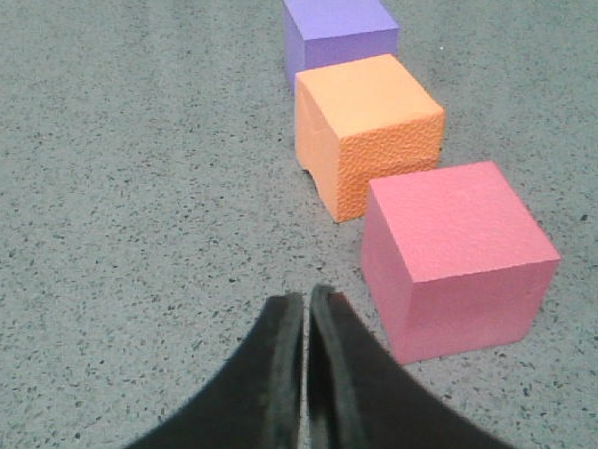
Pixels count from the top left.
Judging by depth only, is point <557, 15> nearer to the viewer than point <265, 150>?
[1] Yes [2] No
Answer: 2
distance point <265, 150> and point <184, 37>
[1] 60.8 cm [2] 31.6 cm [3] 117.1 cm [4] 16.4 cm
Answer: 4
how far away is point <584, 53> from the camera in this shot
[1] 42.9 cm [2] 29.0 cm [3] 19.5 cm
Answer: 1
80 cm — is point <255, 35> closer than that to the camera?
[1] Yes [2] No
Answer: 1
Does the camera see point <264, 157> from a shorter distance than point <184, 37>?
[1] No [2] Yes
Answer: 2
